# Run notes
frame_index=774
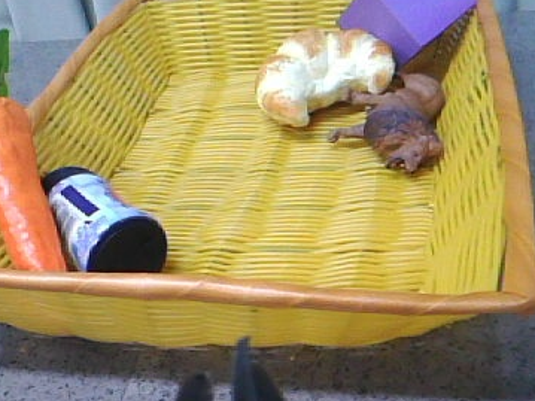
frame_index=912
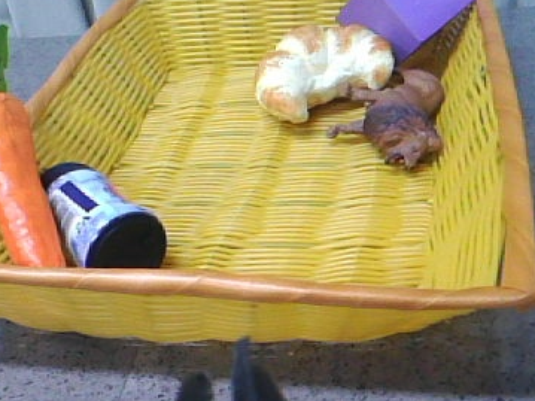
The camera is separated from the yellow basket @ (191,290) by 291 millimetres.
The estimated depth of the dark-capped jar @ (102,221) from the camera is 357 millimetres.
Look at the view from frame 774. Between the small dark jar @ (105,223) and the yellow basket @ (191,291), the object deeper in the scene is the small dark jar.
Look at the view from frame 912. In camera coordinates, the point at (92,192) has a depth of 379 millimetres.
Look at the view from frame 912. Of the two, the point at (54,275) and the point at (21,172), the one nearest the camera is the point at (54,275).
